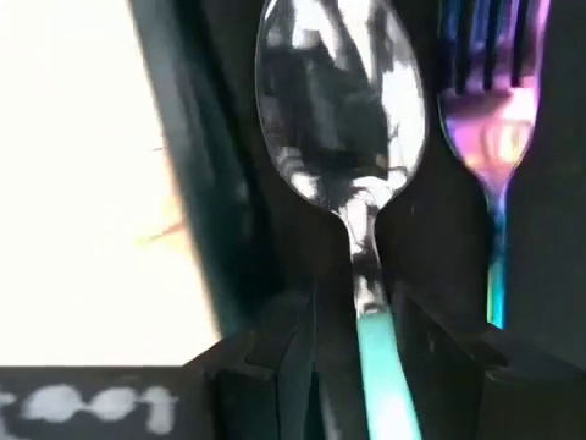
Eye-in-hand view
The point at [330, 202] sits 4.2 inches from the camera.
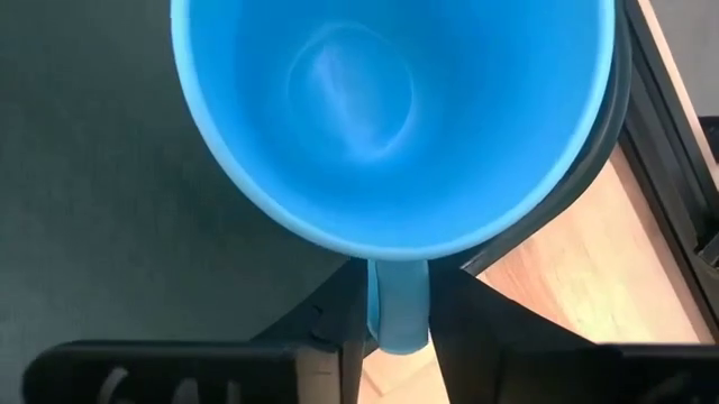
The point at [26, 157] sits 5.6 inches from the camera.
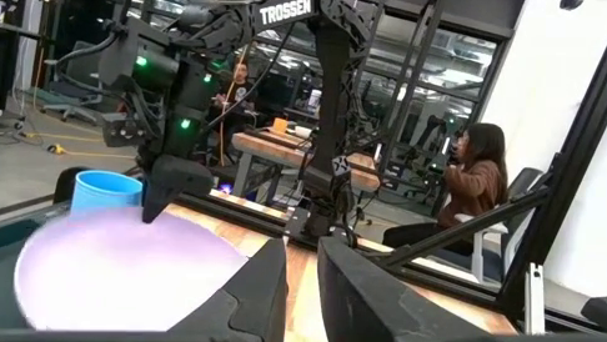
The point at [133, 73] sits 16.0 inches from the camera.
